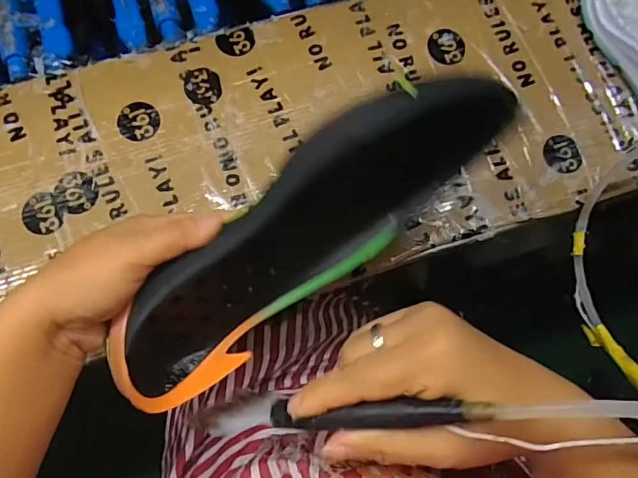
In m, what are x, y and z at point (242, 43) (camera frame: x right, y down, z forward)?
(-0.066, -0.167, 0.398)

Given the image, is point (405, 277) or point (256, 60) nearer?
point (256, 60)

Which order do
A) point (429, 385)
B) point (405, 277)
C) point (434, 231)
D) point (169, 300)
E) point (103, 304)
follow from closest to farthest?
point (429, 385) → point (103, 304) → point (169, 300) → point (434, 231) → point (405, 277)

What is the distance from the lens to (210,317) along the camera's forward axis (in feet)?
0.967

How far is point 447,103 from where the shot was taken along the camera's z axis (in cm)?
23.8

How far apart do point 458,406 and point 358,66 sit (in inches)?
11.78

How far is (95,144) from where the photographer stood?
14.65 inches

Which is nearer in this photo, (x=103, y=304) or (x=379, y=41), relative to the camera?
(x=103, y=304)

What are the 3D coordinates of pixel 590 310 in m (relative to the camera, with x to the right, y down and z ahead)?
(0.228, 0.060, 0.401)

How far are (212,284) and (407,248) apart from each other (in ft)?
0.543

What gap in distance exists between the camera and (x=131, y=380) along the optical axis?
9.96 inches

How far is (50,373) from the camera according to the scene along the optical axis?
0.789 feet

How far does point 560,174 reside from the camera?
394mm

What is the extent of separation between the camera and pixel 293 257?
0.971 ft

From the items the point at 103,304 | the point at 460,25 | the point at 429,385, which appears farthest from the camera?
the point at 460,25

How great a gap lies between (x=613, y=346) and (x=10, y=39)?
58.2 cm

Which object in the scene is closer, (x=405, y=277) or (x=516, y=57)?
(x=516, y=57)

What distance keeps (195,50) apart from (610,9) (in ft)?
1.146

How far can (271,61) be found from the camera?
0.396 m

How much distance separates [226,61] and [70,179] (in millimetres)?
160

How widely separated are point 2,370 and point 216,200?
19.0cm

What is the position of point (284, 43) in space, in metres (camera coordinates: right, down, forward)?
(-0.030, -0.168, 0.401)

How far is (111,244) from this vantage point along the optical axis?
0.236 meters
